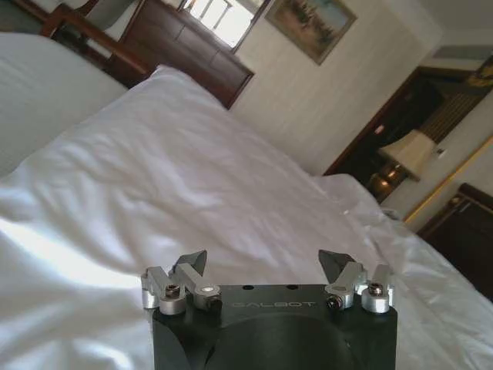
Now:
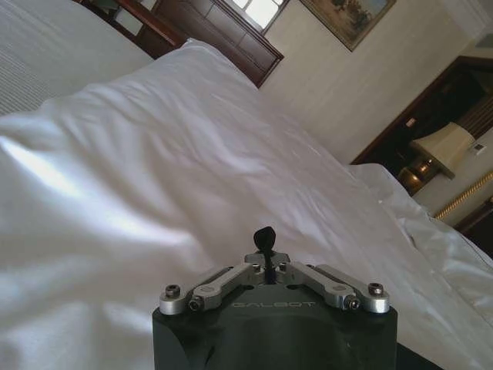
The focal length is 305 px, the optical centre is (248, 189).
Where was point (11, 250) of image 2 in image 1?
[2, 308]
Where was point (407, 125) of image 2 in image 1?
[376, 132]
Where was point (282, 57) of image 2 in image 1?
[252, 74]
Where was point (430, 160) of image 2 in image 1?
[397, 166]
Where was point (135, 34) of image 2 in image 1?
[107, 57]
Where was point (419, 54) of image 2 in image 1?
[382, 65]
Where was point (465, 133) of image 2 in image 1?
[427, 139]
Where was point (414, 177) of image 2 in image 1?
[384, 183]
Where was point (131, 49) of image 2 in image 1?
[102, 81]
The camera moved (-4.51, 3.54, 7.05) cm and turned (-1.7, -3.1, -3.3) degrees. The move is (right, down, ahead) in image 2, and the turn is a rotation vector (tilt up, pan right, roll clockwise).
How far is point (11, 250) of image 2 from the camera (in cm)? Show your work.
In image 1: (2, 308)
Lens distortion: small
With the camera's turn undone = (2, 308) rotated by (1.7, 3.1, 3.3) degrees = (25, 280)
Disparity in y = 280 - 250 = 30 px
Pixels from centre = 280 - 189 = 91 px
Depth = (focal length · move down - pixels from centre · move ahead) / disparity = (305 · 3.54 - 91 · 7.05) / 30 = (1079.7 - 641.55) / 30 = 438.15 / 30 = 14.6 cm
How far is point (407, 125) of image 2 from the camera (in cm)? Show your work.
In image 1: (376, 132)
Lens distortion: small
With the camera's turn undone = (376, 132) rotated by (1.7, 3.1, 3.3) degrees = (400, 129)
Disparity in x = 400 - 407 = -7 px, too small to triangulate
Depth ≈ 349.9 cm
